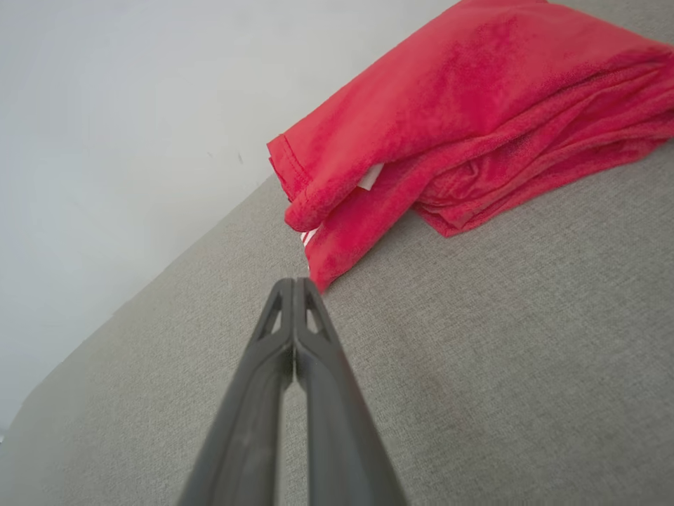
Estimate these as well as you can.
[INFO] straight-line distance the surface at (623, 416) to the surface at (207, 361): 9.8 inches.
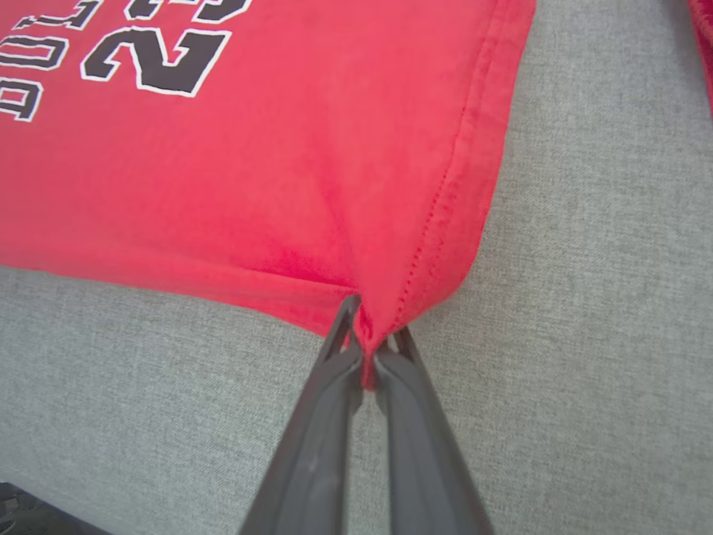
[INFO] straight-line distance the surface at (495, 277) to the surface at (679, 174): 3.0 inches.
